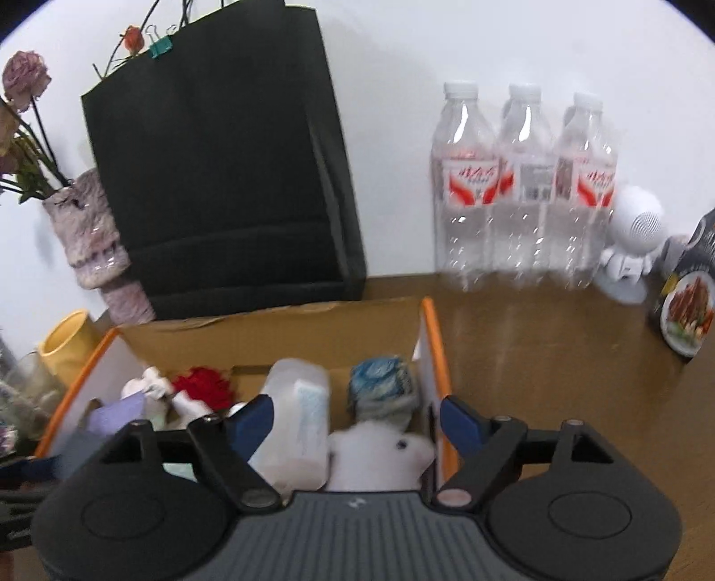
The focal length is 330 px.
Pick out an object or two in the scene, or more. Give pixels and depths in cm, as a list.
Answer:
- white plush animal (380, 456): 17.3 cm
- frosted plastic container (297, 420): 18.4 cm

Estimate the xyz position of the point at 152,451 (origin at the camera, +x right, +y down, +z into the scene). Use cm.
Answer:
(-5.3, 3.4, 6.8)

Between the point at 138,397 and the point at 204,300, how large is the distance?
134mm

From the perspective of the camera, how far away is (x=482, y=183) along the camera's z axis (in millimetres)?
269

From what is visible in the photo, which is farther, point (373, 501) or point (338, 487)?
point (338, 487)

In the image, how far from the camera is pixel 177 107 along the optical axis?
19.8cm

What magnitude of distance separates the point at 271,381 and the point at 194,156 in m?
0.193

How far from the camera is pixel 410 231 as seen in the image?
370 millimetres

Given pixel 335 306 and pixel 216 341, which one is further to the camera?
pixel 216 341

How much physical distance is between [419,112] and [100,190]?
14.53 inches

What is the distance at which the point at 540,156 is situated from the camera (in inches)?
9.94

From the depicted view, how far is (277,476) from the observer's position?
163 mm

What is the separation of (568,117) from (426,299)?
0.248m

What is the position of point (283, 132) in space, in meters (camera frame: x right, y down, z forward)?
(-0.054, -0.135, 0.207)

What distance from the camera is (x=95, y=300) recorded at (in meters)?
0.524

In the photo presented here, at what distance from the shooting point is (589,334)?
0.891ft

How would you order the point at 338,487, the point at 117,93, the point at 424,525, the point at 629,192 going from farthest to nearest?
1. the point at 629,192
2. the point at 117,93
3. the point at 338,487
4. the point at 424,525

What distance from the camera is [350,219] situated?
31.6 cm
